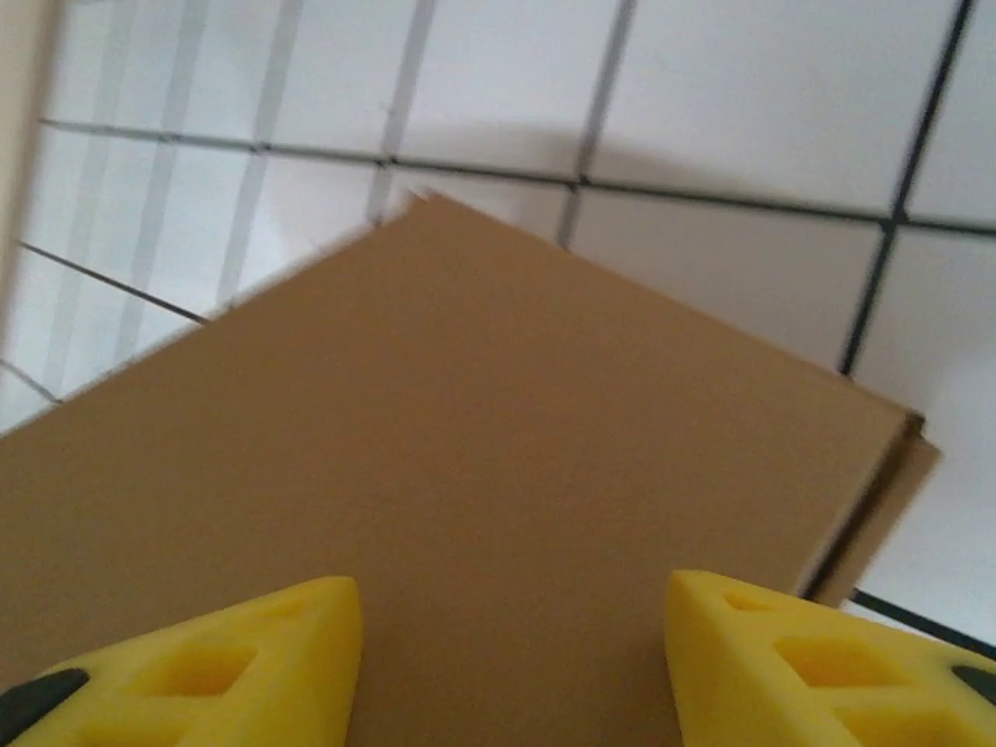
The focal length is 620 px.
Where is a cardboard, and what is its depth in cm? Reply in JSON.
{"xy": [458, 419], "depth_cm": 13.3}
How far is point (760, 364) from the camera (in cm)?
13.5
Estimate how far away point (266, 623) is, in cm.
7.4
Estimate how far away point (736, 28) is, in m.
0.192
